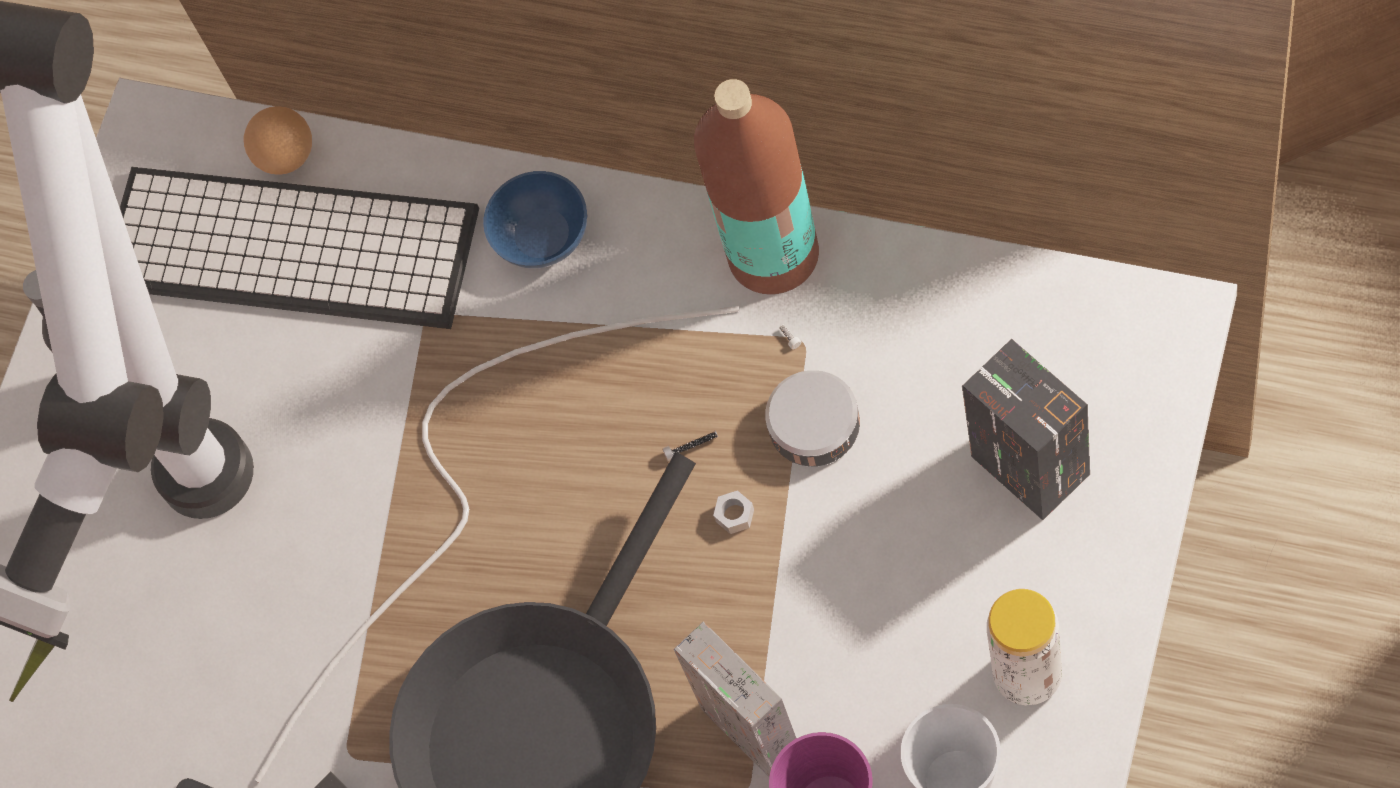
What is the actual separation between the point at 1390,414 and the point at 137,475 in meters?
1.509

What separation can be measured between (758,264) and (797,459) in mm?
186

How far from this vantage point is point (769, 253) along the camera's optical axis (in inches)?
105.39

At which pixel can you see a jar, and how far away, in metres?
[1024, 646], 2.431 metres

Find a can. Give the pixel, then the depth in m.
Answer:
[812, 418], 2.664 m

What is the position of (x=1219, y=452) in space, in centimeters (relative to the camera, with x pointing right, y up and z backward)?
(61.5, -6.9, -345.5)

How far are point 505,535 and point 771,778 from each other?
1.238 feet

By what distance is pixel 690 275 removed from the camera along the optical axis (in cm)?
277.7

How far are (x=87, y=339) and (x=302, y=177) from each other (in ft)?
2.047

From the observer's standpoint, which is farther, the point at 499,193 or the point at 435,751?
the point at 499,193

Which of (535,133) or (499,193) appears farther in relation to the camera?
(535,133)

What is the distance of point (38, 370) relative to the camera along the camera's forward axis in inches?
111.53

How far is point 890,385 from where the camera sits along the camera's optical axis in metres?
2.705

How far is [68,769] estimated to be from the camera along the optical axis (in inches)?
104.99

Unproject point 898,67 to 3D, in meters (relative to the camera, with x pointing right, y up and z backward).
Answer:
(0.190, 0.312, -2.787)

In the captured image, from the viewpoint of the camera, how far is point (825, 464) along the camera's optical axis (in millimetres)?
2676

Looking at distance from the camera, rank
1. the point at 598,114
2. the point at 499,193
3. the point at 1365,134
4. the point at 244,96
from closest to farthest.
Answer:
the point at 499,193 < the point at 598,114 < the point at 244,96 < the point at 1365,134

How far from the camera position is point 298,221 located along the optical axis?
2.838 meters

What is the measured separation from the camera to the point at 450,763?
2.614 meters
